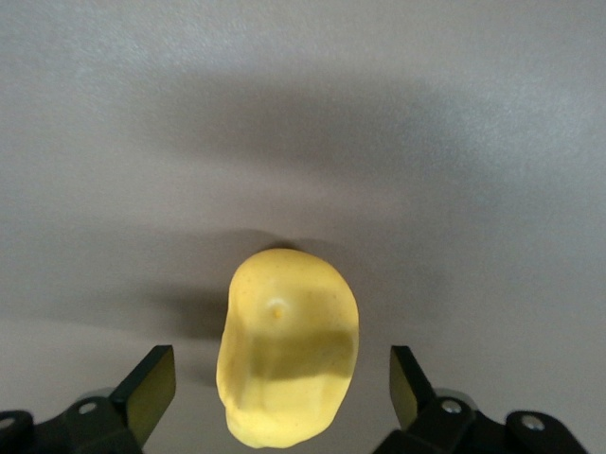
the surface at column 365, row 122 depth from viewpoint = 14 centimetres.
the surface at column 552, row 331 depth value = 19 centimetres.
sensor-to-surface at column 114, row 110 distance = 13 centimetres.
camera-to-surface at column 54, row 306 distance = 16 centimetres.
